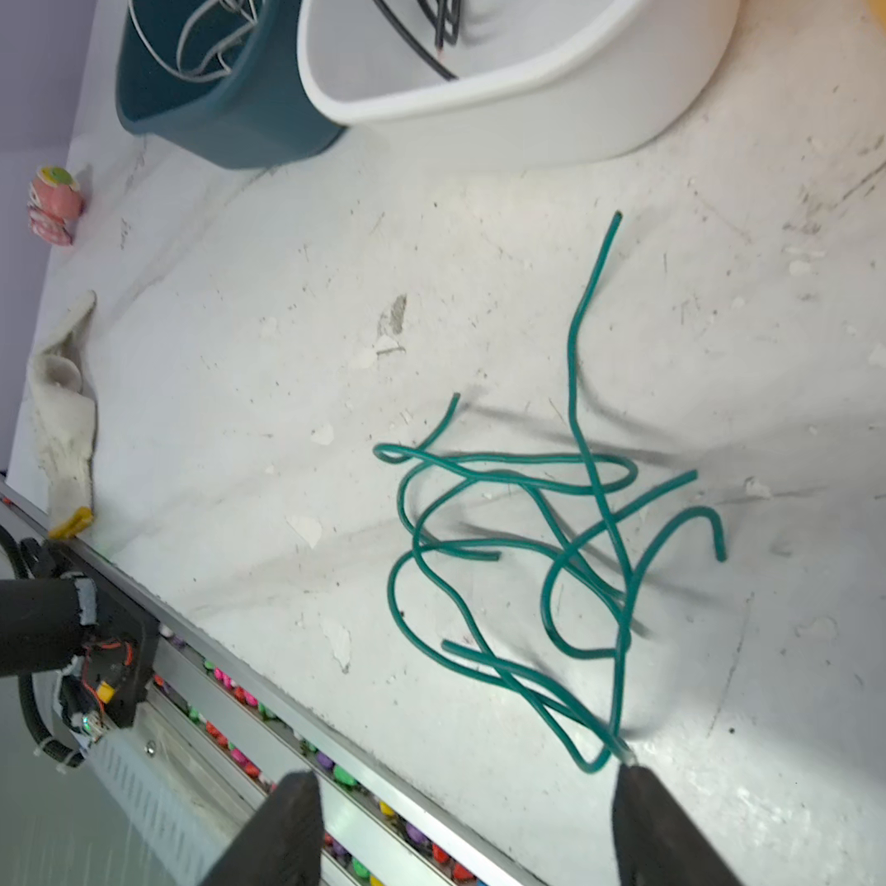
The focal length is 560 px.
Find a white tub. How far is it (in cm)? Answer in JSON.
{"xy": [577, 80], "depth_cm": 15.7}
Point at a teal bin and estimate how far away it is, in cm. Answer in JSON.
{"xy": [247, 121], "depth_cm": 27.5}
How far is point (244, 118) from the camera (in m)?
0.273
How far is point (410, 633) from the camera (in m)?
0.237
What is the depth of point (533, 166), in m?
0.219
